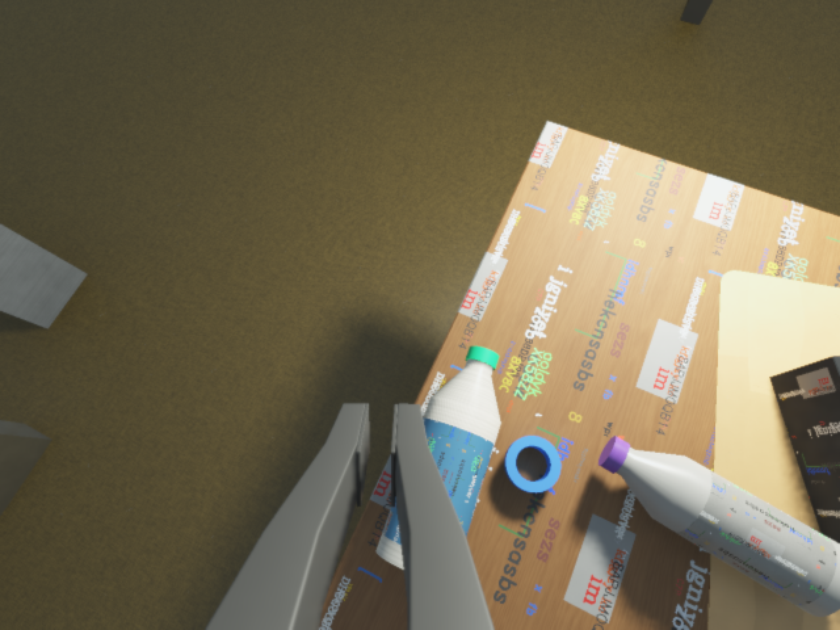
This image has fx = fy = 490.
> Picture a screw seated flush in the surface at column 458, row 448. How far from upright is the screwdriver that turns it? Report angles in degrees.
9
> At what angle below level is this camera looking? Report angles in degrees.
71
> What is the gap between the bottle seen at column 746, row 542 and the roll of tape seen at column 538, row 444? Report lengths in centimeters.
3.2
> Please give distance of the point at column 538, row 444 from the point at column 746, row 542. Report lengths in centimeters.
17.2
